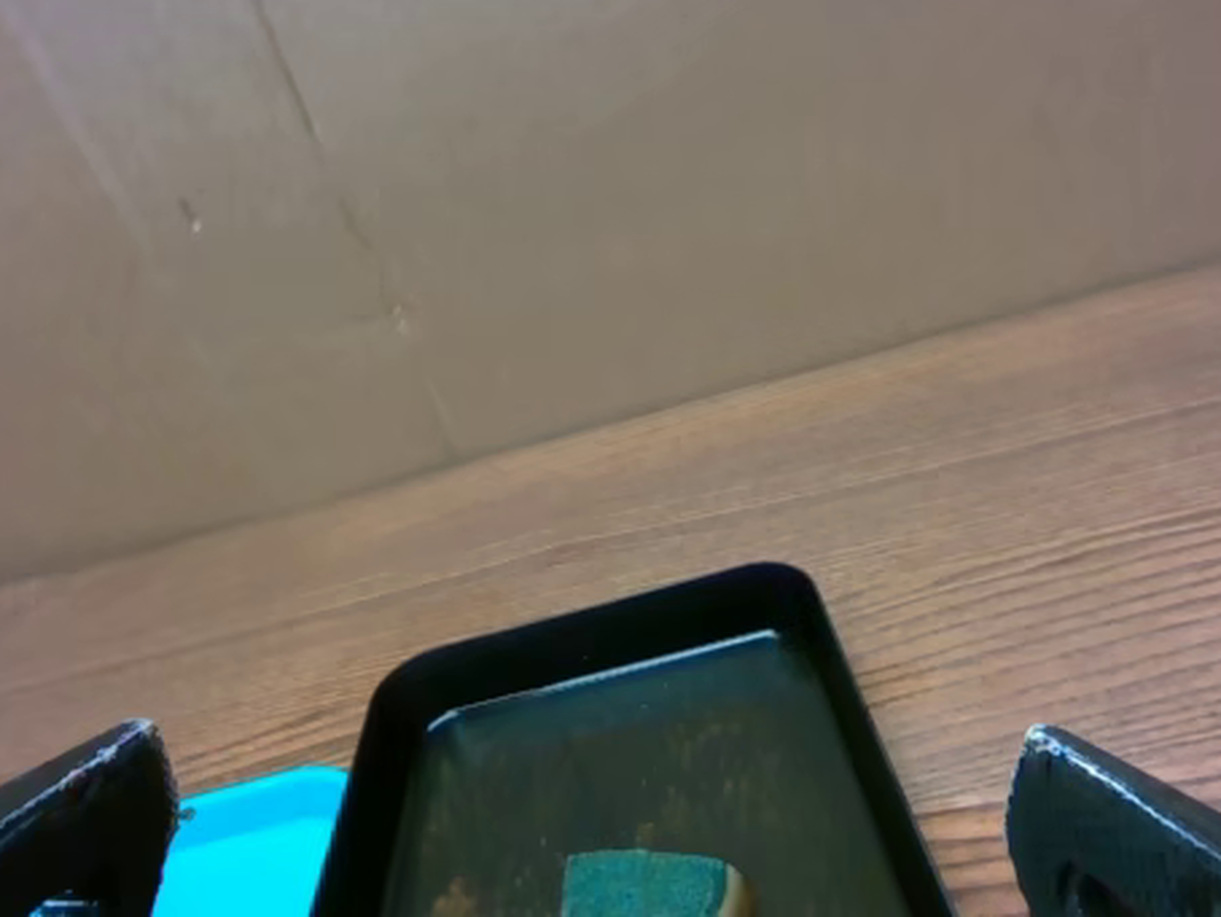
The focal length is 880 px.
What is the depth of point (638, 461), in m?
0.571
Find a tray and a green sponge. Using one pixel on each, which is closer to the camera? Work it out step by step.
Tray: pixel (652, 722), depth ≈ 35.3 cm
Green sponge: pixel (638, 894), depth ≈ 25.9 cm
Comparison: 25.9 < 35.3
Answer: green sponge
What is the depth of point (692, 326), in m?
0.602
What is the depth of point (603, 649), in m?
0.379
